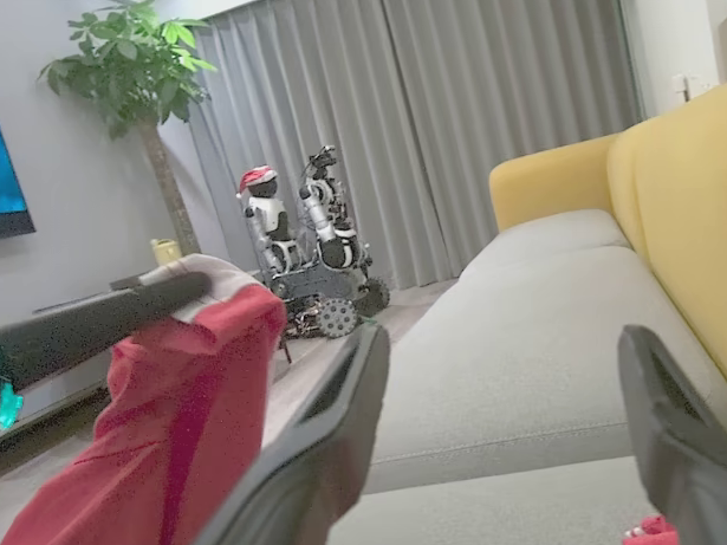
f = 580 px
- Tell me how far into the scene the spot at (x=127, y=148) sits, measured from the camera. Report lengths in m. Tell me briefly.
- About 3.72 meters from the camera.
- Tell me how far into the scene the spot at (x=463, y=201) sits, measured from the camera. Report lengths in m. Tell me briefly.
- About 3.81 meters from the camera.
- Tell me how far into the scene the spot at (x=362, y=302) sits, measured from the camera. Report lengths in m. Tell me briefly.
- About 3.33 meters from the camera.
- Tell me how far into the scene the spot at (x=473, y=293) sits, measured from the camera. Report lengths in m. Tell me briefly.
- About 1.35 meters from the camera.
- Tell me how far into the scene the spot at (x=317, y=208) sits, measured from the camera. Report lengths in m. Tell me briefly.
- About 3.17 meters from the camera.
- Tell me how far into the scene the spot at (x=685, y=33) sits, measured from the camera. Report lengths in m. Tell me briefly.
- About 1.88 meters from the camera.
- Estimate depth: the spot at (x=575, y=209). Report lengths in m. Tell me briefly.
- Somewhere near 2.72 meters.
